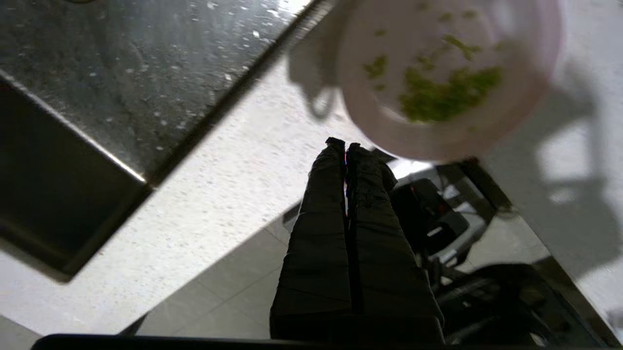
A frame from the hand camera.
(1) please estimate depth for point (586, 151)
In centimetres, please. No need to be exact.
Solution: 24
(2) Between point (490, 209) and point (322, 242), what's the distance in centimetres? No need to be exact.
Solution: 24
(3) Estimate the distance that separates point (260, 111) and point (470, 116). In centimetres, please. No need to be exact.
Solution: 15
(4) Let me know the depth of point (322, 242). In centimetres, please. No need to be exact.
Solution: 9
